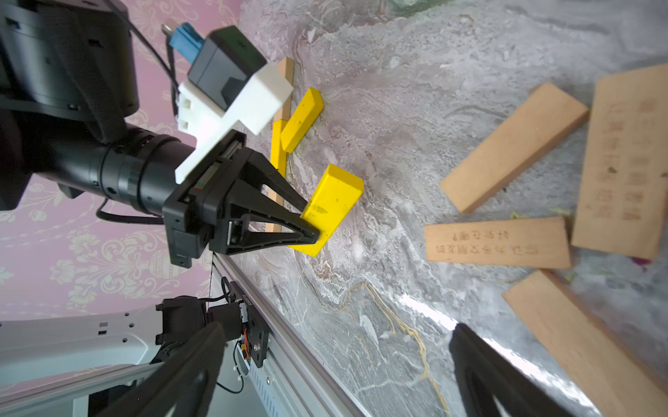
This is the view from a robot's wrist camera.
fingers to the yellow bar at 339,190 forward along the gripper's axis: 9.7 cm
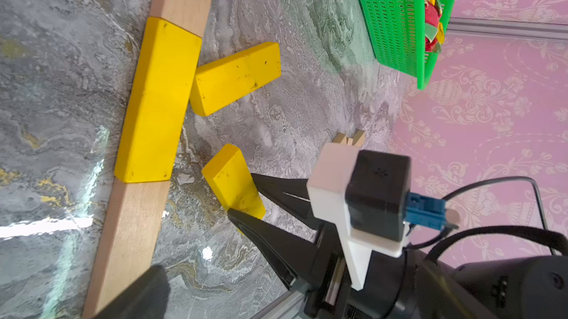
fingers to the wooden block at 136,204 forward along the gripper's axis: 5.9 cm
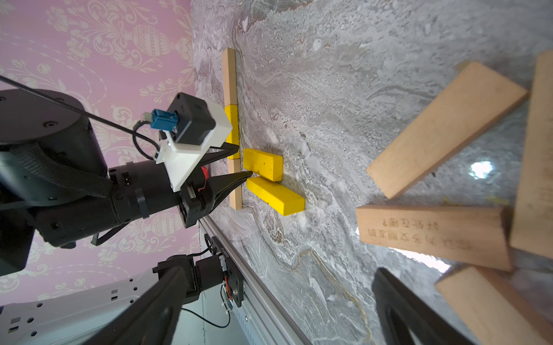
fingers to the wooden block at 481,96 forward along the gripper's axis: 3.1 cm
